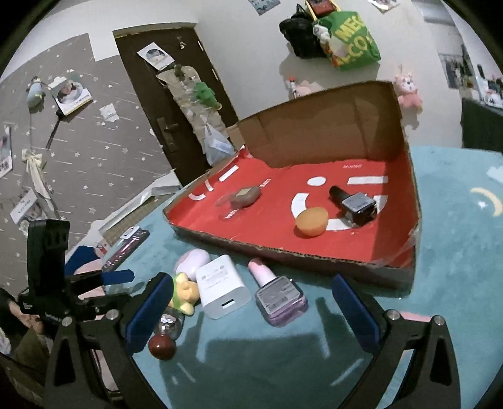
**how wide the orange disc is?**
In reality, the orange disc is 3.8cm wide.

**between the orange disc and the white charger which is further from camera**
Seen from the camera, of the orange disc and the white charger the further one is the orange disc.

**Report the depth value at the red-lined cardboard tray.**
Seen from the camera, the red-lined cardboard tray lies at a depth of 14.6cm.

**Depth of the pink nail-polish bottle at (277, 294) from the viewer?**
The pink nail-polish bottle at (277, 294) sits 14.4cm from the camera.

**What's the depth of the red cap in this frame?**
The red cap is at a depth of 13.4cm.

